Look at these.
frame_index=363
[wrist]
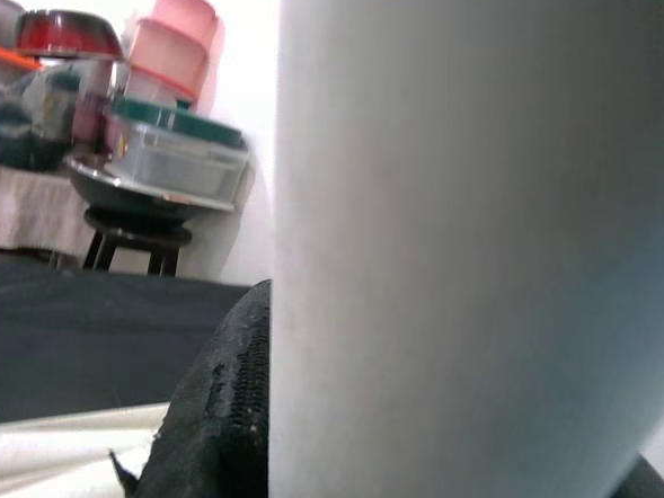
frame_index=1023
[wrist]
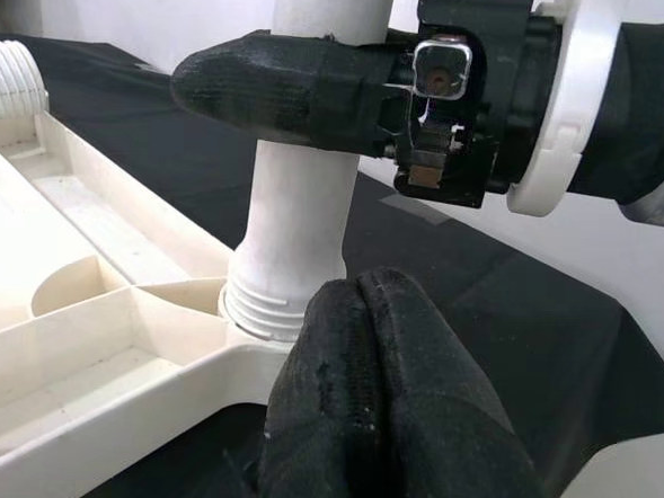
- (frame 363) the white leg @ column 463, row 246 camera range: 4.7 cm.
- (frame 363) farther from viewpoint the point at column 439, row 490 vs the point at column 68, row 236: The point at column 68, row 236.
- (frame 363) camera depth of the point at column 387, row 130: 7.0 cm.
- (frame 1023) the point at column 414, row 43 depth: 10.7 cm.
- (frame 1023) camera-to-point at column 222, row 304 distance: 16.6 cm.
